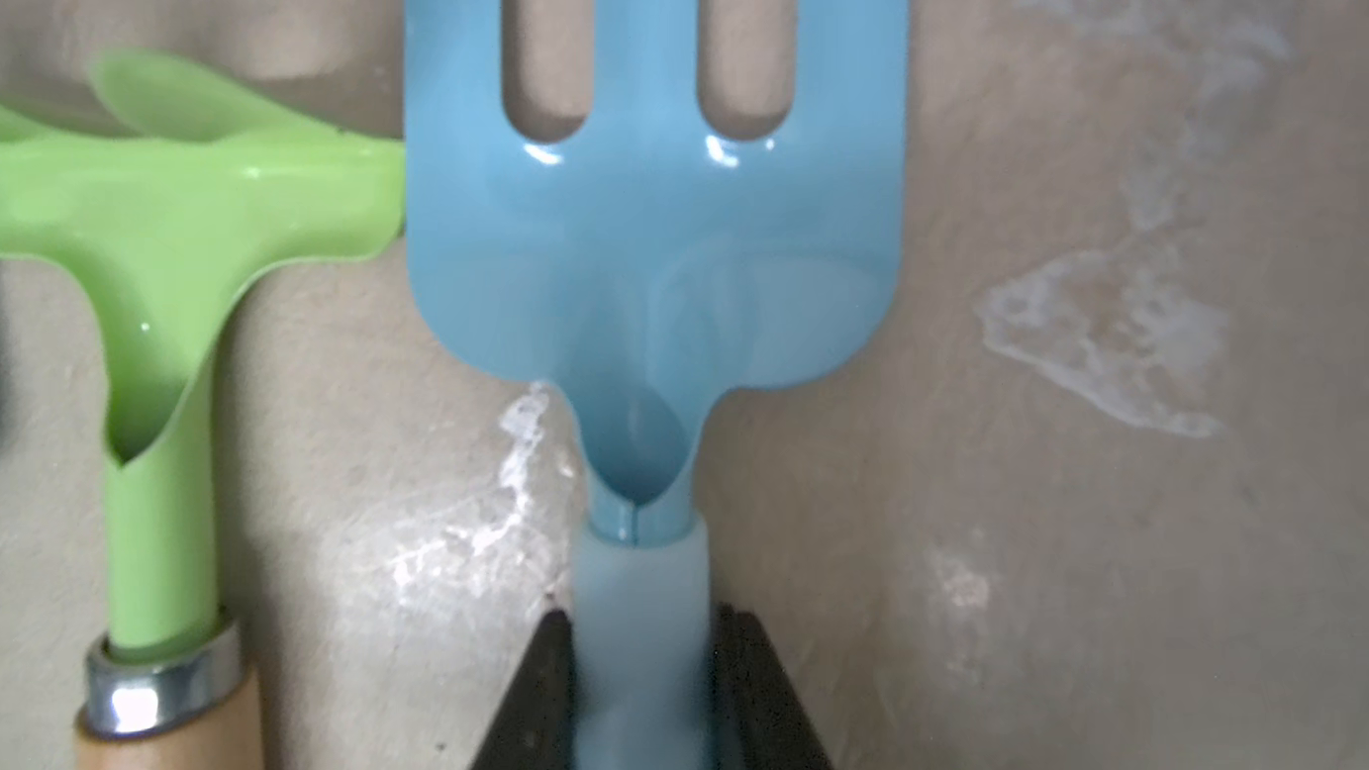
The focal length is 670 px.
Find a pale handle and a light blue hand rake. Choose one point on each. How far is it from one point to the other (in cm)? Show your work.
Pale handle: pixel (638, 736), depth: about 8.1 cm
Light blue hand rake: pixel (654, 235), depth: about 8.8 cm
Offset across the image: about 5.7 cm
Depth offset = 8.8 - 8.1 = 0.7 cm
Distance = sqrt(offset across the image^2 + depth offset^2) = sqrt(5.7^2 + 0.7^2) = 5.7 cm
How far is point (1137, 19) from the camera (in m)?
0.084
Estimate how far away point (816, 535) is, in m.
0.097
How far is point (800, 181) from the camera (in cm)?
8.7
